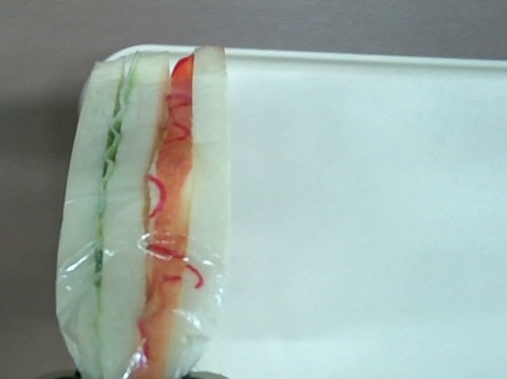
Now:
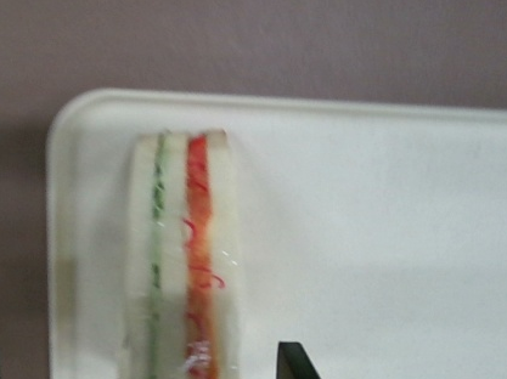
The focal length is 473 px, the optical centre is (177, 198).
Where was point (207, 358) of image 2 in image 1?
moved
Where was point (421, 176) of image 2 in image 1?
[467, 134]
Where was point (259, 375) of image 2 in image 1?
[296, 340]
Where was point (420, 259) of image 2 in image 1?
[463, 220]
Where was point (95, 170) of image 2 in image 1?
hidden
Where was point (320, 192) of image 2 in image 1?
[362, 152]
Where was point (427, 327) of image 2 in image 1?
[468, 289]
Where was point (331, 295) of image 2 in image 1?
[370, 258]
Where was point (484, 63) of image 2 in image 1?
out of view
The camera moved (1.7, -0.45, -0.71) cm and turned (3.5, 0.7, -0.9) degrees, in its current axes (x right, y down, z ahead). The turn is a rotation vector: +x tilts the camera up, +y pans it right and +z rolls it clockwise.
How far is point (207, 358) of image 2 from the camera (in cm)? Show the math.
In image 1: it moved, so can't triangulate
Depth: about 19.3 cm
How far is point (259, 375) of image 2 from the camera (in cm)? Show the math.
In image 1: (296, 340)
Lens distortion: small
Without the rotation = (296, 340) rotated by (-3.5, -0.7, 0.9) degrees = (290, 374)
Shift in x = 290 - 259 = 31 px
Pixels from centre = 290 - 177 = 113 px
Depth = (focal length * move right - pixels from centre * move ahead) / shift = (473 * 1.7 - 113 * (-0.71)) / 31 = (804.1 - (-80.23)) / 31 = 884.33 / 31 = 28.5 cm
